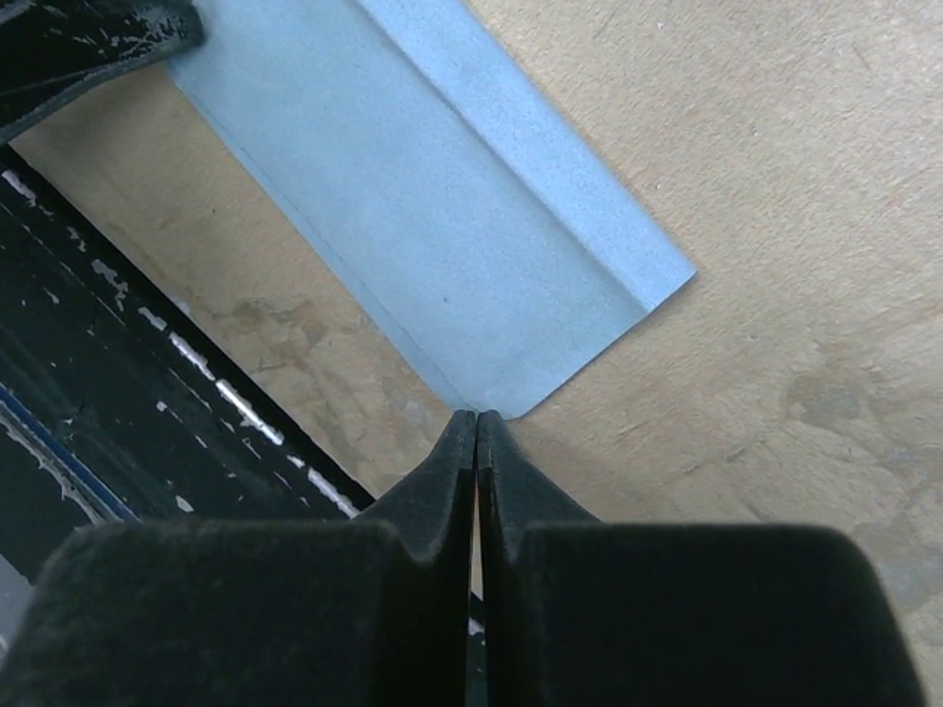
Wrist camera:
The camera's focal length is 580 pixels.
1. If I'm looking through this camera, how far away is the pale blue cloth at (489, 243)?
143mm
2. how far left-right is the pale blue cloth at (489, 243) relative to the hand
3mm to the right
